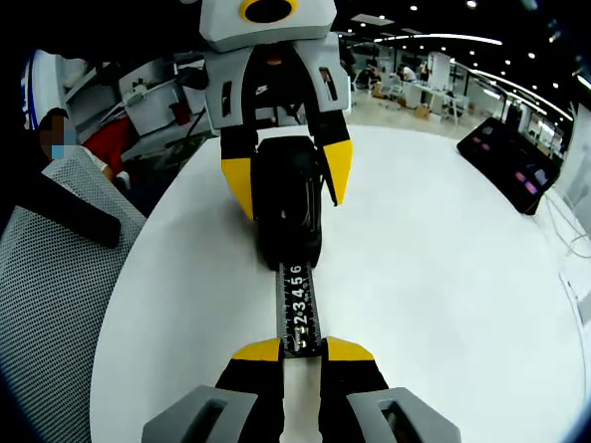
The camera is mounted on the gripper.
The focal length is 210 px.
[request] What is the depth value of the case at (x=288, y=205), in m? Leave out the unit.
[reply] 0.139
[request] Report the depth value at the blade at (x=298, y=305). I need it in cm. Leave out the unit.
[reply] 13.1
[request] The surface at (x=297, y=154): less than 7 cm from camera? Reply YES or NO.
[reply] NO
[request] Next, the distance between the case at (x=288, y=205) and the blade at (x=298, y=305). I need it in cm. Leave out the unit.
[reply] 6.6
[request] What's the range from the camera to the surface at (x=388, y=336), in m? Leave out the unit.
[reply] 0.115
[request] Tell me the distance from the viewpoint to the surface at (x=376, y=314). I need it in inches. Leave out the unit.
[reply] 5.1
